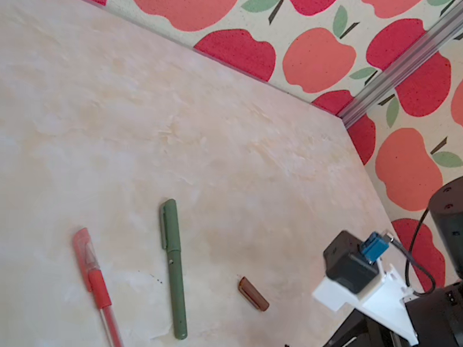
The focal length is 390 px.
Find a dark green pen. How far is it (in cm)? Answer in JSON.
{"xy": [169, 215], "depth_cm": 39.8}
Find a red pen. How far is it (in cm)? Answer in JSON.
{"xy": [84, 250], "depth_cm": 32.3}
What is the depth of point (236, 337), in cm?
39.5
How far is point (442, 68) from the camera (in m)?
0.86
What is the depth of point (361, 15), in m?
0.76
